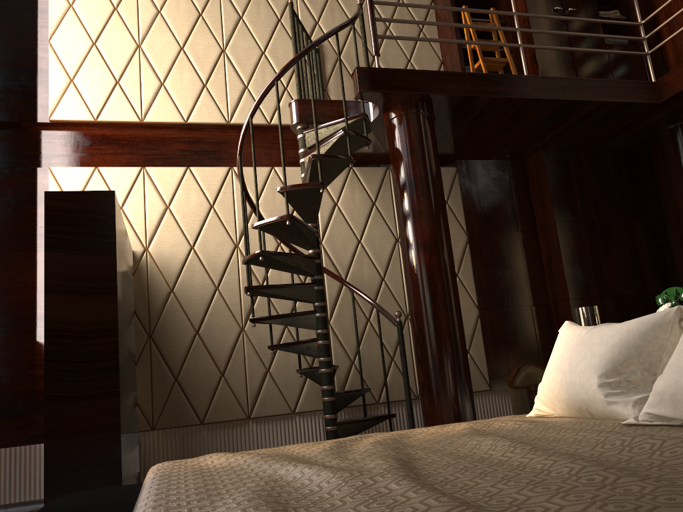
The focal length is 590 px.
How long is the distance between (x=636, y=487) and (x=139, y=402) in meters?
3.46

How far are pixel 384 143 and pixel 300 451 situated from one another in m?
2.99

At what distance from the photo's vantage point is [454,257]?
4569mm

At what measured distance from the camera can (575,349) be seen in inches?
67.0

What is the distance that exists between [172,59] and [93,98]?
634 millimetres

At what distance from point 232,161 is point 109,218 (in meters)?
1.72

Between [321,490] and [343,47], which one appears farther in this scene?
[343,47]

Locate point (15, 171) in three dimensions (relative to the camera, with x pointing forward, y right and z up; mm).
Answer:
(3892, -2148, 555)

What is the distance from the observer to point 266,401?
3.95m

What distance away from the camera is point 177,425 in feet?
12.4

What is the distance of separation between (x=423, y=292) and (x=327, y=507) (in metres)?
2.62

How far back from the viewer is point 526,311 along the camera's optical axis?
463cm

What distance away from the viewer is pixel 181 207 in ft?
13.4

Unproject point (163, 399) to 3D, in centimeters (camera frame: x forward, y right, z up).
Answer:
(379, -114, -92)

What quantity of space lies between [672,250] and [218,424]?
12.5 ft

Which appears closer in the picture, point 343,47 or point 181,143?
point 181,143

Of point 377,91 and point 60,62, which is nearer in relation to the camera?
point 377,91

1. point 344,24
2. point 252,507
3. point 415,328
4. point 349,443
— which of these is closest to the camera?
point 252,507

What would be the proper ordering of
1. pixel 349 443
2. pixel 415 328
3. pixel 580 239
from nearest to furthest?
pixel 349 443, pixel 415 328, pixel 580 239

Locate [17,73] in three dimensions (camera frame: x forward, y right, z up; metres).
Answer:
(4.04, -2.21, 1.25)

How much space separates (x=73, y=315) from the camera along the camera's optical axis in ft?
8.64

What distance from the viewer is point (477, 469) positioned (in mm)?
1073

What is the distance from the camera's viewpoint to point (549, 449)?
1.16 meters
